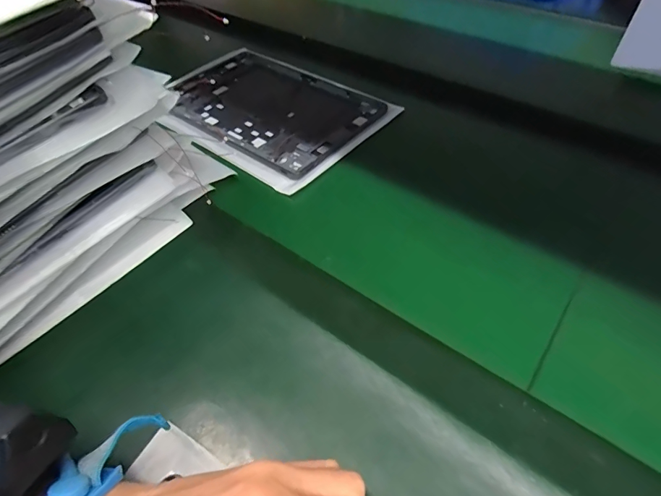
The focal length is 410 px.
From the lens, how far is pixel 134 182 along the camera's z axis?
0.33 m

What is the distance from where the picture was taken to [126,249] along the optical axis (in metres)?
0.33

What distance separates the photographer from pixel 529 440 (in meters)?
0.24

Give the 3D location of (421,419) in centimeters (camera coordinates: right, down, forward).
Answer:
(5.6, 10.7, 25.3)

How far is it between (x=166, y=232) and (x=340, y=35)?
98.5 cm

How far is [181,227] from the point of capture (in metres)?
0.36

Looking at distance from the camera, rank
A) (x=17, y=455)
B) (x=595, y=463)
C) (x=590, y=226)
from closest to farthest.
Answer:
(x=17, y=455) → (x=595, y=463) → (x=590, y=226)

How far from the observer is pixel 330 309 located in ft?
1.01

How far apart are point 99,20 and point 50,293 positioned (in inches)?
7.44

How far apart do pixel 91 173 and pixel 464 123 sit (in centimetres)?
41.5

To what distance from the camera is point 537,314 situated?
0.32m

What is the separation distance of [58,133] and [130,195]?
0.232 feet

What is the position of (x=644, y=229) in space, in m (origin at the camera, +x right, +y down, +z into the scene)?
(0.359, -0.021, 0.466)

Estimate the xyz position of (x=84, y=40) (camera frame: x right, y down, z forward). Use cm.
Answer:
(-15.0, -12.6, 24.8)

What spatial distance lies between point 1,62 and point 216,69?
1.224 feet

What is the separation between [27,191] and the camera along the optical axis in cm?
26.2

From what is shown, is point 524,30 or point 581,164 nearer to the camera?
point 581,164

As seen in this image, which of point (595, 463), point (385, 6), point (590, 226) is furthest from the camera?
point (385, 6)

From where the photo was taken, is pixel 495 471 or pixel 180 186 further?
pixel 180 186

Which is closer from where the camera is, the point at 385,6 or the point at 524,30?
the point at 524,30

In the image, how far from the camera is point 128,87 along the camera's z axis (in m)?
0.28

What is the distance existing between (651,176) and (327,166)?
373 millimetres

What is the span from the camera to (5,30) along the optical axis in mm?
205
